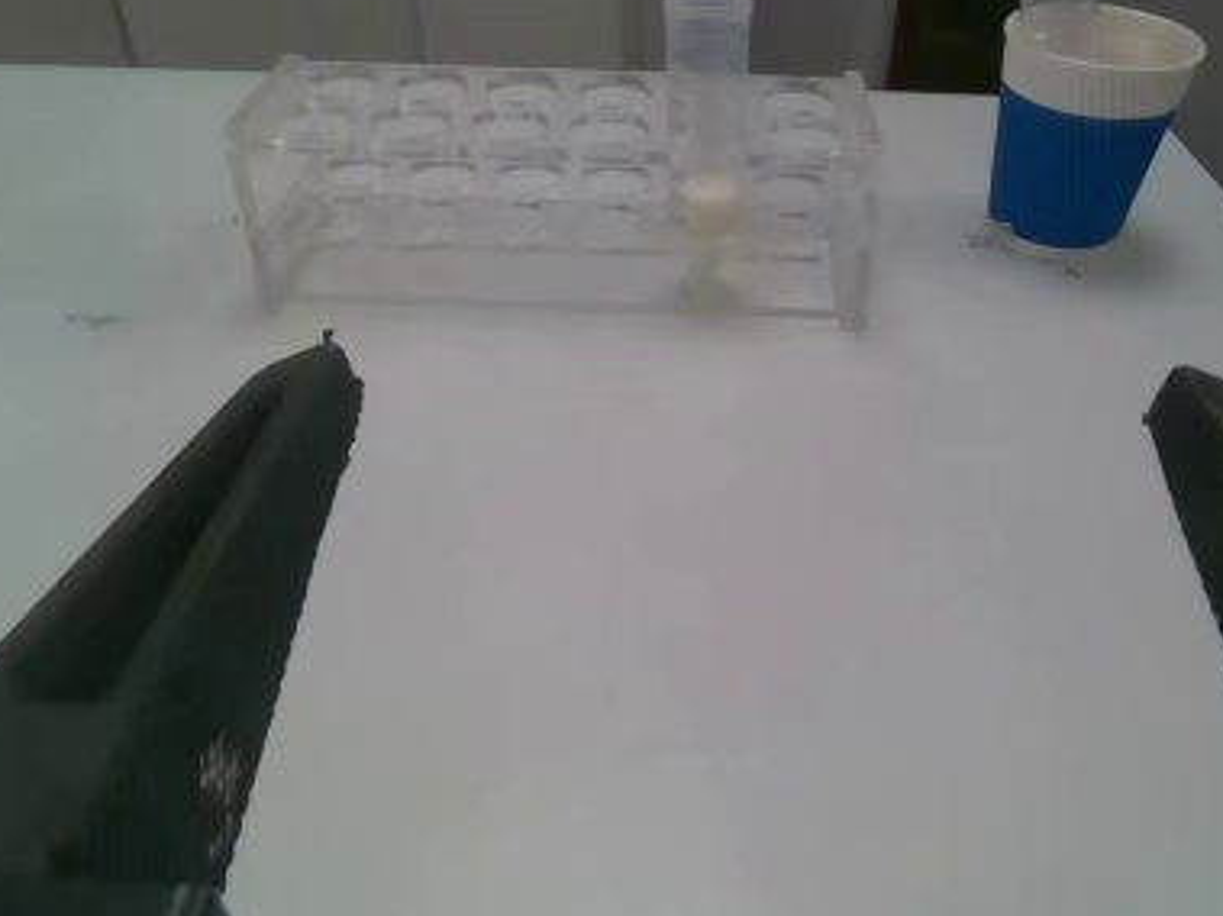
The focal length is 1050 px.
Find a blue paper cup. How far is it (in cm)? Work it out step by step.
Position in the image: (1085, 104)
Edge pixels: (1083, 250), (1109, 6)
Size in pixels = √((1109 − 1083)² + (250 − 6)²) = 245 px
Physical size ≈ 10.0 cm
Depth = focal length × physical size / size in pixels = 1050 × 10.0 / 245 = 42.9 cm
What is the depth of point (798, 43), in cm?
124.1
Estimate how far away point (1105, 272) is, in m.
0.448
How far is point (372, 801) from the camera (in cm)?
25.4
